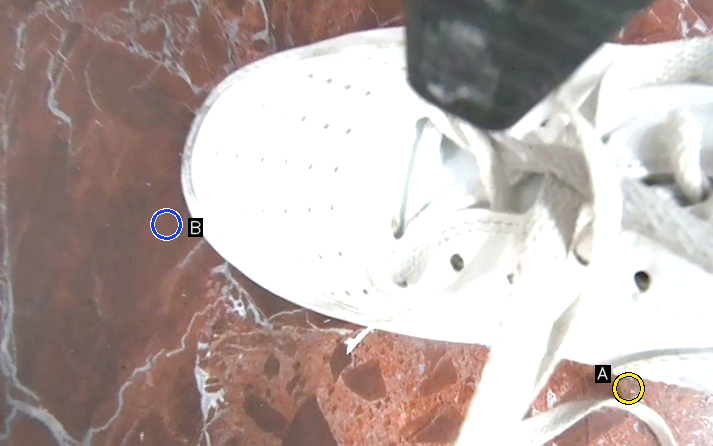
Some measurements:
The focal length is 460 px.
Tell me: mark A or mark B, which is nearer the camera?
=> mark A
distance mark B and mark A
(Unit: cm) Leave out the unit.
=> 19.3
